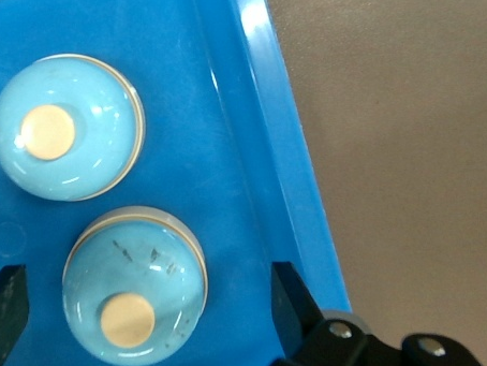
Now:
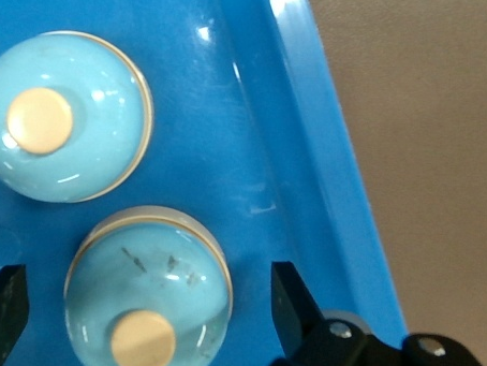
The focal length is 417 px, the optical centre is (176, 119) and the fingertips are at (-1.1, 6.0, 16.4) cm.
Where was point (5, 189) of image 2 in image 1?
[15, 187]
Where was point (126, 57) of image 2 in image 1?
[121, 77]
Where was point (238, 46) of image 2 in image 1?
[219, 71]
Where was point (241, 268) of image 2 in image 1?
[218, 263]
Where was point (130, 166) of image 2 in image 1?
[123, 171]
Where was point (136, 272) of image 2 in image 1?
[123, 261]
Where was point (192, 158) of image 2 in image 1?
[177, 165]
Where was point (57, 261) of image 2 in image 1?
[58, 250]
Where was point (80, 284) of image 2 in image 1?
[77, 271]
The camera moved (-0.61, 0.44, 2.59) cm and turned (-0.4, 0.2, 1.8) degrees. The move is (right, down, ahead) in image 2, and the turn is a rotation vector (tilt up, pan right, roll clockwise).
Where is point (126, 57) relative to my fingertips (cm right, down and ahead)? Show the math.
Match in image 1: (121, 77)
Lens distortion: small
Without the rotation = (121, 77) rotated by (0.4, -0.2, -1.8) degrees = (118, 76)
Parallax in y = 76 - 57 = 19 px
Pixels from centre = 76 - 119 = -43 px
Depth = (focal length * move down - pixels from centre * move ahead) / parallax = (417 * 0.44 - (-43) * 2.59) / 19 = (183.48 - (-111.37)) / 19 = 294.85 / 19 = 15.5 cm
Right of the camera = (x - centre x) * depth / focal length = (126 - 176) * 15.5 / 417 = -1.9 cm
Down from the camera = (y - centre y) * depth / focal length = (57 - 119) * 15.5 / 417 = -2.3 cm
Offset = (right, down, depth) - fingertips = (-1.9, -2.3, 15.5) - (-1.1, 6.0, 16.4) = (-0.8, -8.3, -0.9) cm
Between the fingers? no
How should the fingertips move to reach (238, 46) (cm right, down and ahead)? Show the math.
Match in image 1: (219, 71)
Lens distortion: small
Without the rotation = (219, 71) rotated by (0.4, -0.2, -1.8) degrees = (216, 67)
Parallax in x = 216 - 238 = -22 px
Pixels from centre = 216 - 176 = 40 px
Depth = (focal length * move right - pixels from centre * move ahead) / parallax = (417 * (-0.61) - 40 * 2.59) / (-22) = (-254.37 - 103.6) / (-22) = -357.97 / (-22) = 16.3 cm
Right of the camera = (x - centre x) * depth / focal length = (238 - 176) * 16.3 / 417 = 2.4 cm
Down from the camera = (y - centre y) * depth / focal length = (46 - 119) * 16.3 / 417 = -2.9 cm
Offset = (right, down, depth) - fingertips = (2.4, -2.9, 16.3) - (-1.1, 6.0, 16.4) = (3.5, -8.9, -0.1) cm
Between the fingers? no
